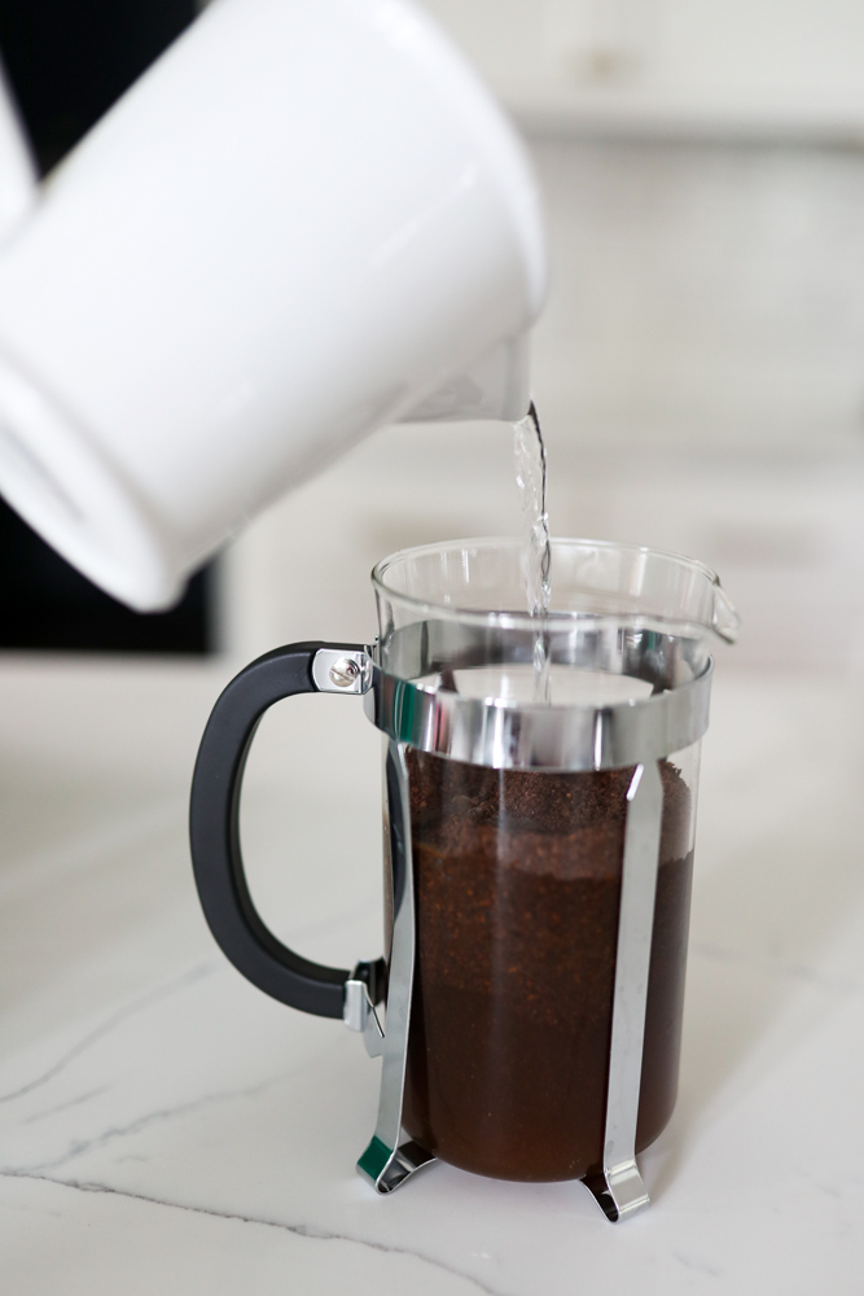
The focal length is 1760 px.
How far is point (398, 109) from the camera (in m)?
0.425
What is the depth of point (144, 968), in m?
0.667
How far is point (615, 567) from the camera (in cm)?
57.8
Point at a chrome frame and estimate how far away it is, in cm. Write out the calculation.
Location: (525, 751)
Opposite edges: (530, 636), (608, 1217)
Size in pixels = √((608 − 530)² + (1217 − 636)²) = 586 px
Physical size ≈ 17.5 cm
Depth = focal length × physical size ÷ size in pixels = 1760 × 17.5 ÷ 586 = 52.6 cm
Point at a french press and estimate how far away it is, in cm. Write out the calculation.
Location: (507, 856)
Opposite edges: (496, 1177), (512, 539)
Size in pixels = √((512 − 496)² + (1177 − 539)²) = 638 px
Physical size ≈ 19.2 cm
Depth = focal length × physical size ÷ size in pixels = 1760 × 19.2 ÷ 638 = 53.0 cm
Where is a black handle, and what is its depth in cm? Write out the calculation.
Location: (226, 835)
Opposite edges: (241, 671), (267, 993)
Size in pixels = √((267 − 241)² + (993 − 671)²) = 323 px
Physical size ≈ 10.1 cm
Depth = focal length × physical size ÷ size in pixels = 1760 × 10.1 ÷ 323 = 55.0 cm
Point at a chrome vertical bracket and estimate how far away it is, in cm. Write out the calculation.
Location: (632, 998)
Opposite edges: (613, 1220), (652, 761)
Size in pixels = √((652 − 613)² + (1220 − 761)²) = 461 px
Physical size ≈ 13.7 cm
Depth = focal length × physical size ÷ size in pixels = 1760 × 13.7 ÷ 461 = 52.3 cm
